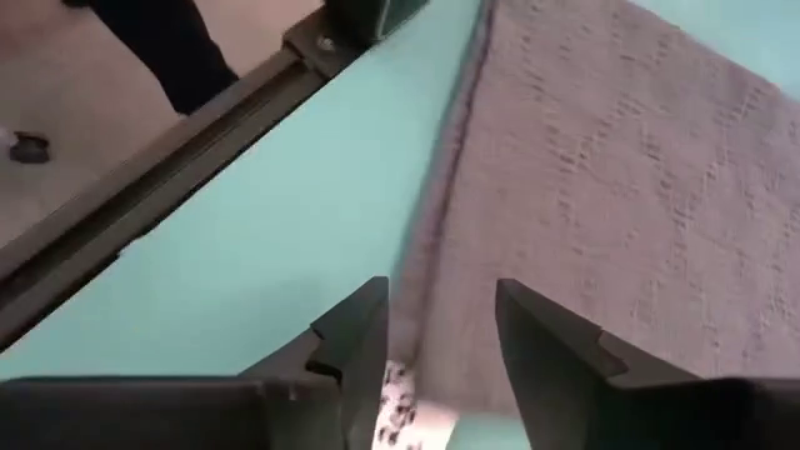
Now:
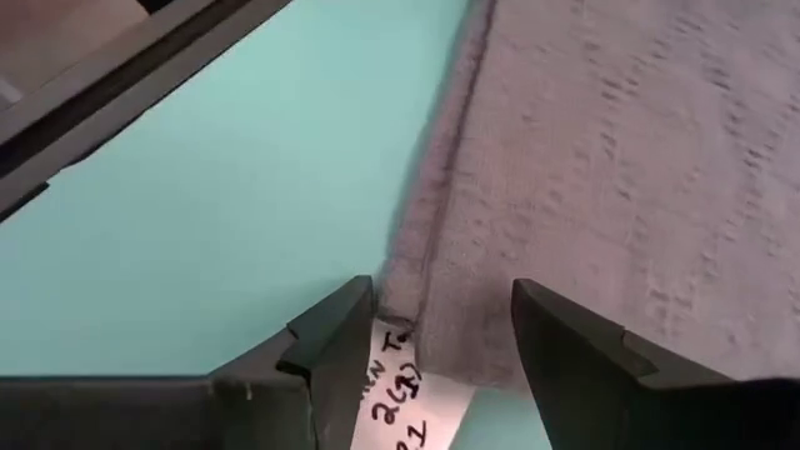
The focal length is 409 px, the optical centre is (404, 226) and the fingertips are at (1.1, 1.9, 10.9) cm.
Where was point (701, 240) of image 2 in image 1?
[639, 287]
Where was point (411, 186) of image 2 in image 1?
[407, 248]
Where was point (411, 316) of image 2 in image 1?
[410, 354]
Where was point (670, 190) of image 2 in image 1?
[614, 246]
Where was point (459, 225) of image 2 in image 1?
[447, 281]
